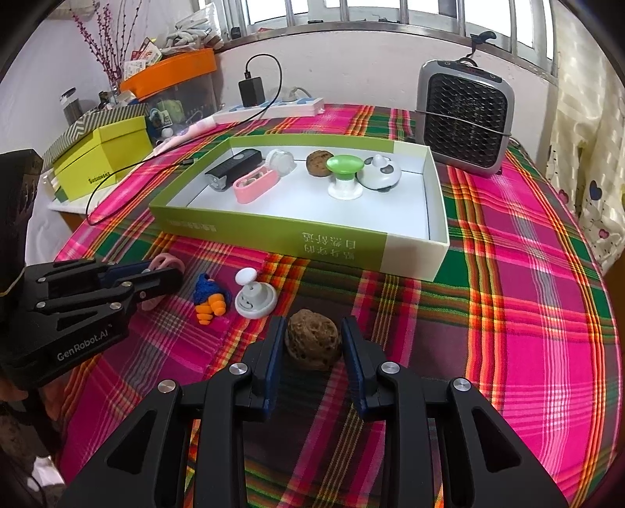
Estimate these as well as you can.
Question: Work out which of the surface at <318, 99> and the surface at <417, 246> is closer to the camera.
[a] the surface at <417, 246>
[b] the surface at <318, 99>
Answer: [a]

Question: Work out which of the surface at <280, 208> and the surface at <506, 278> is closer to the camera.
[a] the surface at <506, 278>
[b] the surface at <280, 208>
Answer: [a]

Question: Work out which of the surface at <199, 83> and the surface at <375, 355> is closer to the camera.
[a] the surface at <375, 355>
[b] the surface at <199, 83>
Answer: [a]

Question: The surface at <505, 176> — depth?
[a] 12.0 cm
[b] 23.4 cm
[c] 45.5 cm
Answer: [b]

Question: how far the surface at <417, 246> from the surface at <318, 99>
[a] 26.7 cm
[b] 10.2 cm
[c] 43.2 cm
[d] 16.5 cm
Answer: [c]

Question: In three-dimensional space, how far apart are the surface at <199, 83> and the surface at <375, 355>?
[a] 13.9 cm
[b] 41.4 cm
[c] 71.6 cm
[d] 24.0 cm
Answer: [c]

